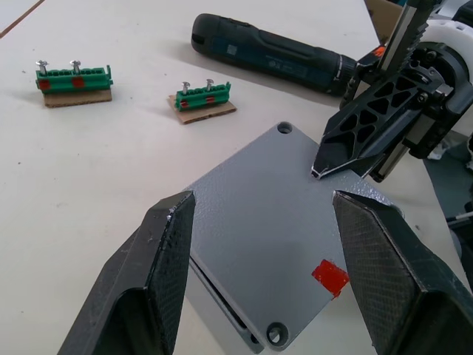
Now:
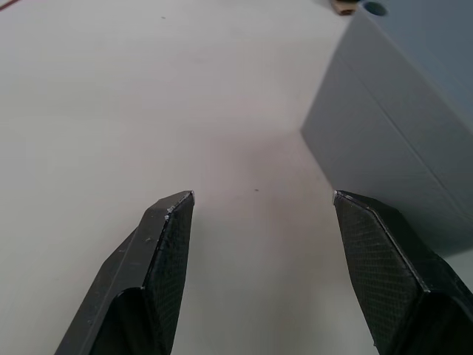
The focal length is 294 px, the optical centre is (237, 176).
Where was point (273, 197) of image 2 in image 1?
hidden
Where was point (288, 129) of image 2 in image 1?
hidden
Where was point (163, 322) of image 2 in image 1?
on the gripper
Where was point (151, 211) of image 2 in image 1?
on the gripper
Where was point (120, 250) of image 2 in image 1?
on the gripper
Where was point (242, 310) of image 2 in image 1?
out of view
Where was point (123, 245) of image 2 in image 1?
on the gripper
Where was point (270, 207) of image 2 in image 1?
hidden
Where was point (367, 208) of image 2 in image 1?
on the gripper
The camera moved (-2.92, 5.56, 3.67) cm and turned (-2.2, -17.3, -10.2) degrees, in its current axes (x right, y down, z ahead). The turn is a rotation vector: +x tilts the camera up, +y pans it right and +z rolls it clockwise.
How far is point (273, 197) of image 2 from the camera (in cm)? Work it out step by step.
Match in image 1: hidden, so can't triangulate
Depth ~ 11.5 cm
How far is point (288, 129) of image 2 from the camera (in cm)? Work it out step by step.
Match in image 1: hidden, so can't triangulate
Depth ~ 13.6 cm
